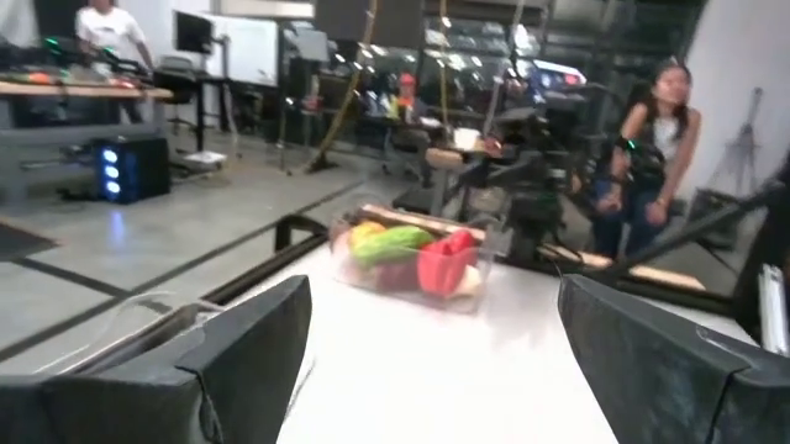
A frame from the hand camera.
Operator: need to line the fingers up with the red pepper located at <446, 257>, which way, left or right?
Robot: Right.
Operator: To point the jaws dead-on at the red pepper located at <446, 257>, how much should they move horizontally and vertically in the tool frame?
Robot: 5.4 cm right and 17.4 cm down.
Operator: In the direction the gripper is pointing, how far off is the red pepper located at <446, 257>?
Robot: 41.1 cm.
